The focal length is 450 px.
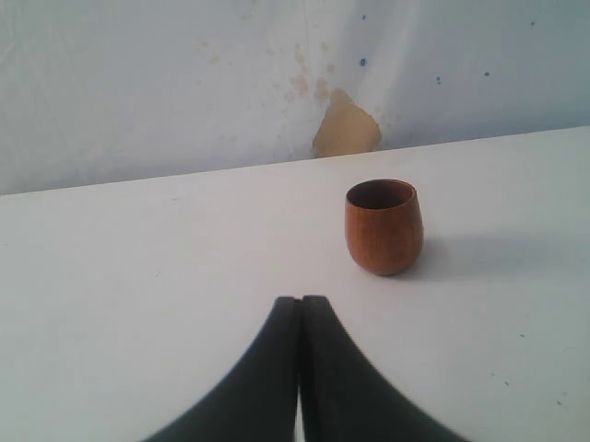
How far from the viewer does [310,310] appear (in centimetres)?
10.6

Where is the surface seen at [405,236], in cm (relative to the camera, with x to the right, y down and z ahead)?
(10.0, 3.2, 41.0)

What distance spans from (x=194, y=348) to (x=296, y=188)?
323 millimetres

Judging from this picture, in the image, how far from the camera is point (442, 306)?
15.29 inches

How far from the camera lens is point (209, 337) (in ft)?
1.305

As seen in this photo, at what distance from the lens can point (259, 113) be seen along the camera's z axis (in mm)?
754

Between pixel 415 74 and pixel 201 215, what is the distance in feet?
1.298

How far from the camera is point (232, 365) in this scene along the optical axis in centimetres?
36.4

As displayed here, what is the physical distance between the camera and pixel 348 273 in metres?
0.449

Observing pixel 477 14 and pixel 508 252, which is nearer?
pixel 508 252

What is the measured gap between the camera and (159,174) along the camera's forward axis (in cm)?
81.9

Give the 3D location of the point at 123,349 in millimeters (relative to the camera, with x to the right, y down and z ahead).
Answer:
(-149, 131, 402)

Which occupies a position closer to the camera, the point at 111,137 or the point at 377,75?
the point at 377,75

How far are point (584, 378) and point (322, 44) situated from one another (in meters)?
0.553

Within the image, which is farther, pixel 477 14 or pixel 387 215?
pixel 477 14

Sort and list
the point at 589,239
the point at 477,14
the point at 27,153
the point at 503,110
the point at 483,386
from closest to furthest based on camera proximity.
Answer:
1. the point at 483,386
2. the point at 589,239
3. the point at 477,14
4. the point at 503,110
5. the point at 27,153

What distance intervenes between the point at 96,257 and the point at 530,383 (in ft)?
1.583

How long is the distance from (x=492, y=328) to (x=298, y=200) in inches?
12.72

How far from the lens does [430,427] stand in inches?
2.50

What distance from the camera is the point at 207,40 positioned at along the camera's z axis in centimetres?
70.2

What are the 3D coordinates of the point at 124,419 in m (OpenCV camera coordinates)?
(-0.122, 0.159, 0.333)

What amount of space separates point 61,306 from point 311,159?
1.480 feet

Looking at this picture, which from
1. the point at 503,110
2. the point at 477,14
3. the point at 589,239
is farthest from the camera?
the point at 503,110
